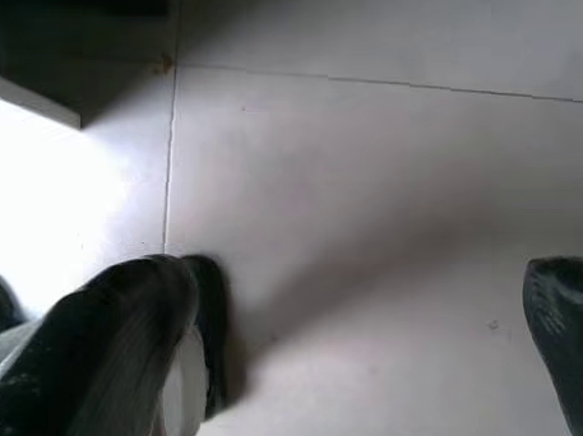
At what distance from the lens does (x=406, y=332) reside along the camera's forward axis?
1.946 feet

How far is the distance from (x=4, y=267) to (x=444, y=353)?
52.6 centimetres

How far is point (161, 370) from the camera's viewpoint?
3.49 inches

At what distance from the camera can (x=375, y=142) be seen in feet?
1.923

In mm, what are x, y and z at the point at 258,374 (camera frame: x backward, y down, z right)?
(-601, 184, -38)

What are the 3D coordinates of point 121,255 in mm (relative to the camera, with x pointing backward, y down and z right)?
(-601, 44, -193)

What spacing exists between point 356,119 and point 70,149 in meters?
0.327

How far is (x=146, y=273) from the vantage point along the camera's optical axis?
8.6cm

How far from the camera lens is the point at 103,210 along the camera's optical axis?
60.2 centimetres

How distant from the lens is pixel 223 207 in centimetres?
59.7

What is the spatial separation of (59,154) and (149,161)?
10.4 centimetres

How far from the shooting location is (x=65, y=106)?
0.597 meters

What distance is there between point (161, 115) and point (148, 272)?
0.541m

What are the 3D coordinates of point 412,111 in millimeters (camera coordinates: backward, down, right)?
(-583, -121, 138)

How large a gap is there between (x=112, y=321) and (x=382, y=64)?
56.1 cm

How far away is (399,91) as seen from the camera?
1.913 feet

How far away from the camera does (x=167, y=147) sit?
0.598 m

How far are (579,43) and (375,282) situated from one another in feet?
1.179
